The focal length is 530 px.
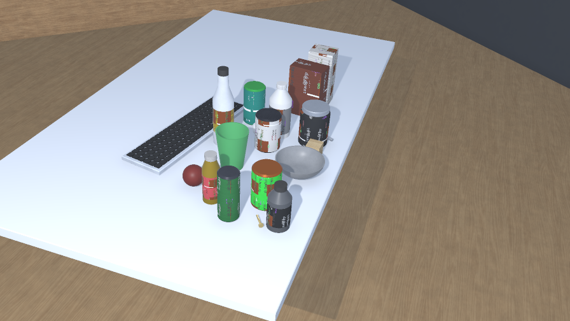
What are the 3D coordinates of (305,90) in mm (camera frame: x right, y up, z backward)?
(62, 218, -1644)

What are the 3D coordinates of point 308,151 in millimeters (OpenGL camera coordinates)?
(66, 26, -1478)

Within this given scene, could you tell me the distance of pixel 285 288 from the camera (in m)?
1.107

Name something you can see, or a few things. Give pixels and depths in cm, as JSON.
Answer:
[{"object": "cup", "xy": [232, 148], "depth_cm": 137.4}, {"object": "bowl", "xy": [300, 162], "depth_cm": 147.8}, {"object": "box", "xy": [306, 83], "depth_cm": 162.8}, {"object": "bottle", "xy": [210, 177], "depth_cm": 126.6}]

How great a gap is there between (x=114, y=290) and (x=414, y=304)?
1244 millimetres

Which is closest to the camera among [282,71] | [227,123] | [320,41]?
[227,123]

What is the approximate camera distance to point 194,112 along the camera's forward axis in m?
1.646

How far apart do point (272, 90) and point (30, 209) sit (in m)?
0.883

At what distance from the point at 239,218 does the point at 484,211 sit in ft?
6.141

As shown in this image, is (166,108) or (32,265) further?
(32,265)

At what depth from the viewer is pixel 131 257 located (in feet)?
3.778

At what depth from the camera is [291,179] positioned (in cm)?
141.8

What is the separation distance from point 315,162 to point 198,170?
325 millimetres

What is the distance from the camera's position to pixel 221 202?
1.231 meters

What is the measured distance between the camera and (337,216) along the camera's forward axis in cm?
264.5

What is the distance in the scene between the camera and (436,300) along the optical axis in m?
2.240

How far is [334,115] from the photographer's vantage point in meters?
1.717

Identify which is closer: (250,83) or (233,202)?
(233,202)
